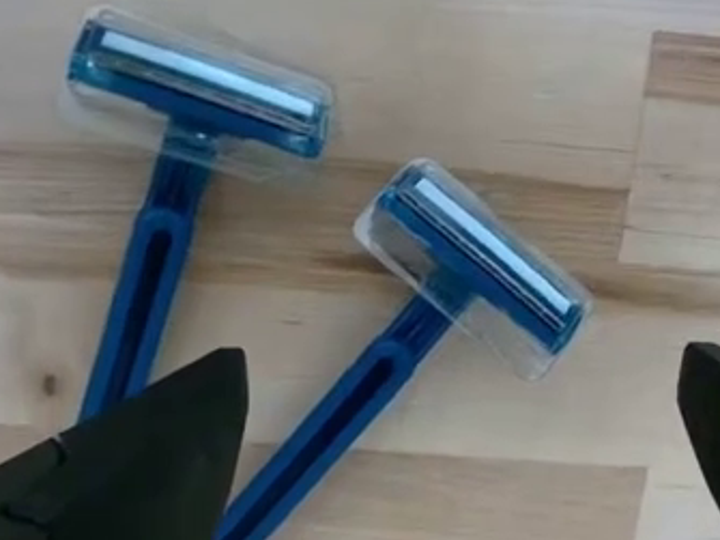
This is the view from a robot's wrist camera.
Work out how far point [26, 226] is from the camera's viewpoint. 0.138 m
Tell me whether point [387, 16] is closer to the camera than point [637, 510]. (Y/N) Y
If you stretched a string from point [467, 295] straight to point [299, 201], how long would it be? 0.036 m
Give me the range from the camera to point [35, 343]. 0.144 m
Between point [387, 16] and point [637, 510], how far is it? 0.115 m
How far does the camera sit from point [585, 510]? 0.148 m
